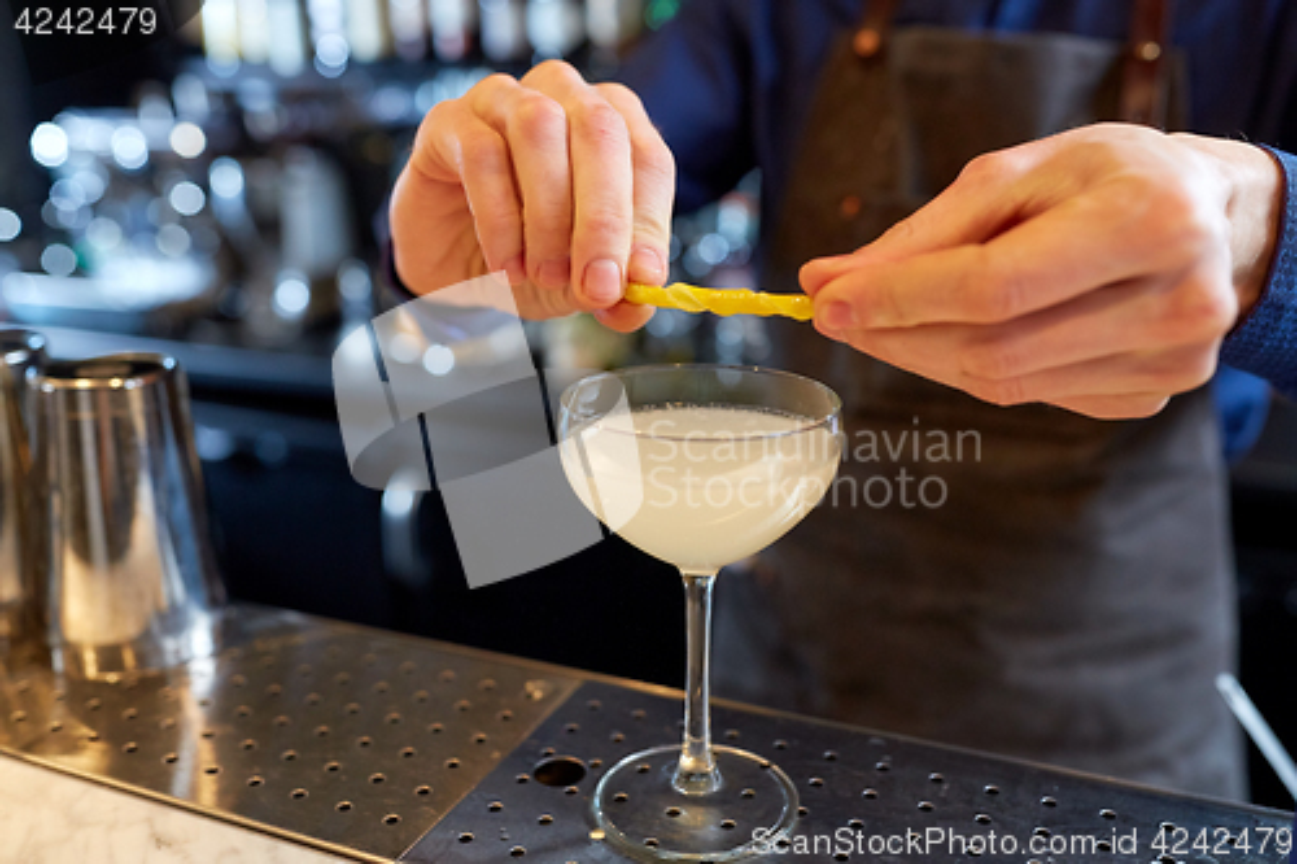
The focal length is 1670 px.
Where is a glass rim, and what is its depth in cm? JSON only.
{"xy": [714, 367], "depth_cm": 63.4}
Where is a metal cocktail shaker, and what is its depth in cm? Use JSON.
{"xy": [123, 517], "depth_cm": 69.8}
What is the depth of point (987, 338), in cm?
53.5
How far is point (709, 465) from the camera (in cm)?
57.7
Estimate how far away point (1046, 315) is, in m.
0.53
